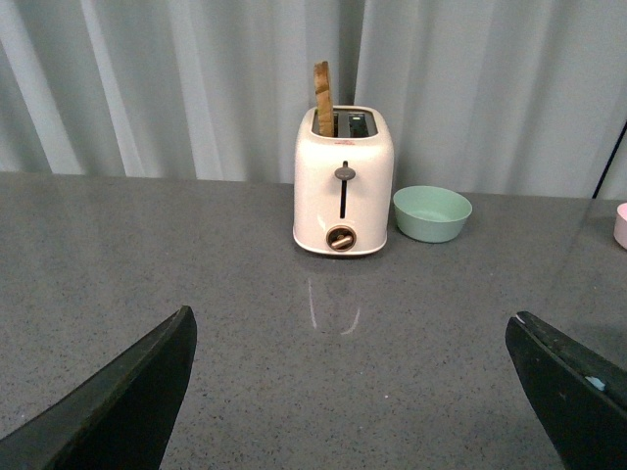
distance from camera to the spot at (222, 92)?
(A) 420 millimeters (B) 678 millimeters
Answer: (B)
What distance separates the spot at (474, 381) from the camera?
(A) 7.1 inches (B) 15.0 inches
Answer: (B)
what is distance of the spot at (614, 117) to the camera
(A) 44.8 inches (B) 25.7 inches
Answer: (B)
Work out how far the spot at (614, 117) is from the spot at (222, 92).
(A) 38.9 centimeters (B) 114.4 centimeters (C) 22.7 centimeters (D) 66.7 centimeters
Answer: (D)
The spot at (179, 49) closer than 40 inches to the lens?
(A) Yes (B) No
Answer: (A)
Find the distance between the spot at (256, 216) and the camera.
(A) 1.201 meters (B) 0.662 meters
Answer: (B)
